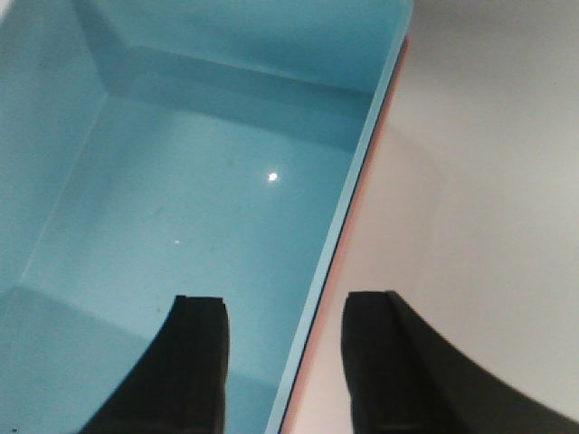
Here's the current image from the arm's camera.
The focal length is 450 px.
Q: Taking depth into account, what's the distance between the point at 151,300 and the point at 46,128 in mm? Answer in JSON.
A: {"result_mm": 145}
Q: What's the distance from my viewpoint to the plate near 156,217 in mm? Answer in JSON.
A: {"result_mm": null}
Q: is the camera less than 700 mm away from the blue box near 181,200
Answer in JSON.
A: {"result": true}
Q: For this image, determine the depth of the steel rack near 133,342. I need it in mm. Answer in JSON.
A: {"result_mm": null}
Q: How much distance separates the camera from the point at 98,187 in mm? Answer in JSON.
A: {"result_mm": 348}
